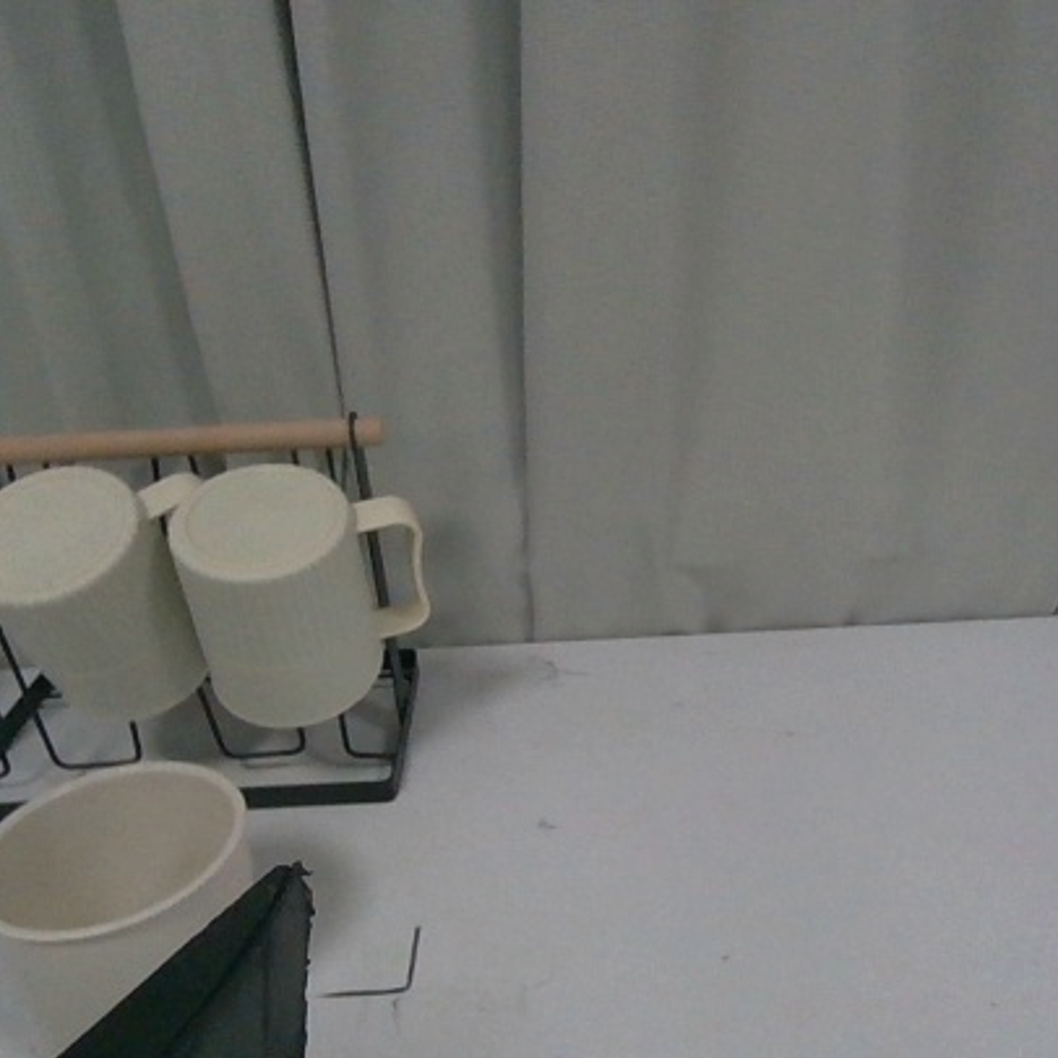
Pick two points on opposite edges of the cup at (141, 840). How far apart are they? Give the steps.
Physical span ≈ 9.5 cm
Opposite edges: (8, 957), (218, 774)
Span in the image = √((218 − 8)² + (957 − 774)²) = 279 px
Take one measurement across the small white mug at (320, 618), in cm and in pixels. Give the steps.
Physical span ≈ 11.6 cm
Opposite edges: (272, 466), (348, 707)
Span in the image = √((348 − 272)² + (707 − 466)²) = 253 px
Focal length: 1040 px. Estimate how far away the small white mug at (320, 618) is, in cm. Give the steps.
Depth = focal length × physical span ÷ span in the image = 1040 × 11.6 ÷ 253 = 47.7 cm
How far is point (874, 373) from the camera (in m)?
0.559
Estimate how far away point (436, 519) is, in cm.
60.0
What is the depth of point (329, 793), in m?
0.527
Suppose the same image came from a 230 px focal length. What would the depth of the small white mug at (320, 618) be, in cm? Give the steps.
Depth = focal length × physical span ÷ span in the image = 230 × 11.6 ÷ 253 = 10.5 cm
